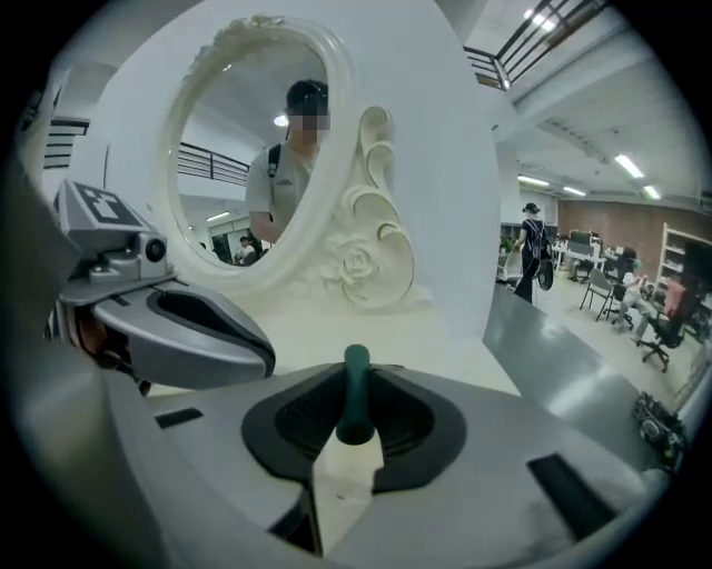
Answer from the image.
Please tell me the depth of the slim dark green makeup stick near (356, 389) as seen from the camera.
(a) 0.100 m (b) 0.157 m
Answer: (a) 0.100 m
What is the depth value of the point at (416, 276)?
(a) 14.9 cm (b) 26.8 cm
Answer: (b) 26.8 cm
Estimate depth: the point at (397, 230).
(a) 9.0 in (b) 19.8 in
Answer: (a) 9.0 in
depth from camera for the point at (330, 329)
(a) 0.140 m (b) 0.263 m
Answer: (b) 0.263 m
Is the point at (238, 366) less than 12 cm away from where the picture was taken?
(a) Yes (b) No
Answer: (a) Yes
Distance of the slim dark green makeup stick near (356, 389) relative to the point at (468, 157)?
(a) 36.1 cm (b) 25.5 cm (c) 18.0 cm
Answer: (a) 36.1 cm
